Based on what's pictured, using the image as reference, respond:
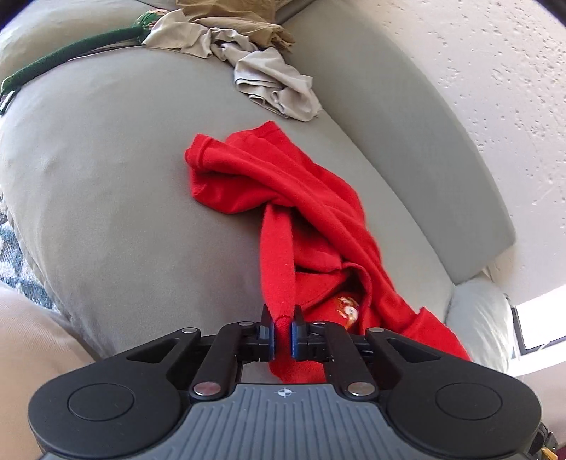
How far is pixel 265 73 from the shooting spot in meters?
0.395

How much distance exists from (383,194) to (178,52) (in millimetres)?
493

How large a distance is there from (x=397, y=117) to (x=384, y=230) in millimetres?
303

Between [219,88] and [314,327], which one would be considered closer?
[314,327]

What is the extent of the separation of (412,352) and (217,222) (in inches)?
7.87

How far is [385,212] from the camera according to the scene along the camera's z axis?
19.56 inches

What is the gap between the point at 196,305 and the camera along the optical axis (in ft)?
0.628

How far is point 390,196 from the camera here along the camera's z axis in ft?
1.802

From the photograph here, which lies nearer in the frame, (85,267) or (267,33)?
(85,267)

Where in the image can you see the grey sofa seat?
(106, 198)

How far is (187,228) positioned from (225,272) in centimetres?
5.0

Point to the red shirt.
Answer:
(283, 198)

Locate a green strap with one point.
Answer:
[71,53]

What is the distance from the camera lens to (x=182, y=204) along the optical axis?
220mm

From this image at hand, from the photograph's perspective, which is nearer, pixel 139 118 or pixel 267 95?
pixel 139 118

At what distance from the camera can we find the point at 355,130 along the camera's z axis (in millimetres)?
573

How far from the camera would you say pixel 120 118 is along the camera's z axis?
20.8 cm

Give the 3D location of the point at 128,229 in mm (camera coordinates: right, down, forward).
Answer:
(-123, -14, 178)

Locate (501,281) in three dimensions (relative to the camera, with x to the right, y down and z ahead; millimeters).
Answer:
(780, 121, 710)

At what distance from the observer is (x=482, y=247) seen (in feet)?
1.883
